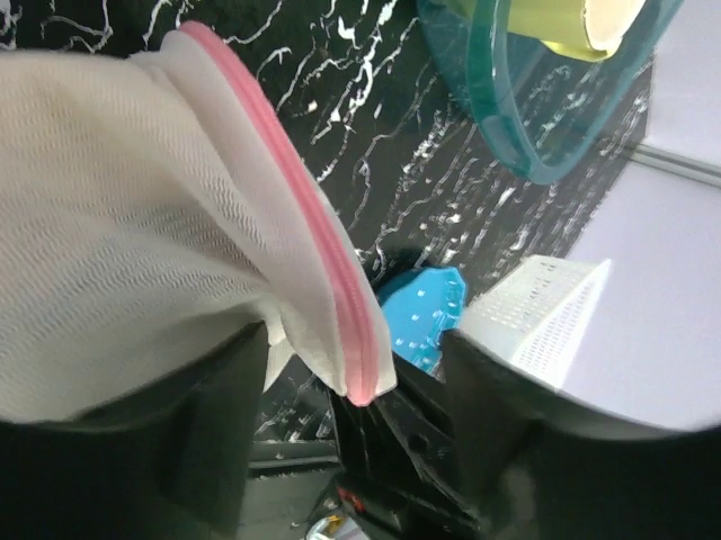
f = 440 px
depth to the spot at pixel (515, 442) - 7.0 centimeters.
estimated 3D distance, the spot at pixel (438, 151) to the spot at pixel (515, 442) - 34.7 centimeters.
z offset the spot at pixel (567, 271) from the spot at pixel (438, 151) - 22.3 centimeters.
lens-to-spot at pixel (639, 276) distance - 81.3 centimeters.
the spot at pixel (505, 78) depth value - 25.2 centimeters.
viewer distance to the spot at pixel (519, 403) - 8.5 centimeters.
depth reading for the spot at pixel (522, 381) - 9.9 centimeters.
